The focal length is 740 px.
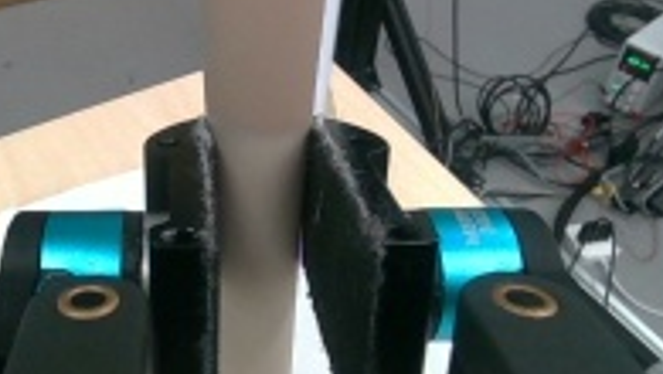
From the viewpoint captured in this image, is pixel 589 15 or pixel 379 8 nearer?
pixel 379 8

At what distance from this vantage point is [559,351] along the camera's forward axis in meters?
0.067

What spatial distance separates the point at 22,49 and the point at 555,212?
1203 mm

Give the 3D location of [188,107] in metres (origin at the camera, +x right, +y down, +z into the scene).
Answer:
(-0.120, -0.067, 0.607)

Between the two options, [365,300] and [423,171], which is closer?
[365,300]

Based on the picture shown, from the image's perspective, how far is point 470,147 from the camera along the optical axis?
1.521 meters

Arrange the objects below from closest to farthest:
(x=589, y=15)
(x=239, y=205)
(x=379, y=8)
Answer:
(x=239, y=205), (x=379, y=8), (x=589, y=15)

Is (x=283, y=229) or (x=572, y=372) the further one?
(x=283, y=229)

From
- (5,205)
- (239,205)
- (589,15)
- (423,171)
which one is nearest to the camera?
(239,205)

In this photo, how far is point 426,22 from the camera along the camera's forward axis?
1929 millimetres

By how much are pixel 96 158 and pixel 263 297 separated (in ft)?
1.549

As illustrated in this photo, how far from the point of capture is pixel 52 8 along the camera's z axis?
1.763 meters

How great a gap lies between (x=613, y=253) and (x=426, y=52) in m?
0.665

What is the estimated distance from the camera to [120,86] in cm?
159.0

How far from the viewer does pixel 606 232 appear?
1.438 metres

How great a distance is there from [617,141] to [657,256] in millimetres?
276

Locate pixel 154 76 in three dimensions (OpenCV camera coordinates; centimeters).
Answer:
(-40.1, -25.0, 162.7)

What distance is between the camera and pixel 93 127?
57.9 cm

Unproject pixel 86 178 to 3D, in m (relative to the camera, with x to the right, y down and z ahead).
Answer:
(-0.186, -0.006, 0.538)

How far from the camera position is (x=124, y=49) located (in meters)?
1.678

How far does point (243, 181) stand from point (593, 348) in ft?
0.161

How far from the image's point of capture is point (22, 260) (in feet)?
0.254

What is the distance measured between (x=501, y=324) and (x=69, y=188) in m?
0.505
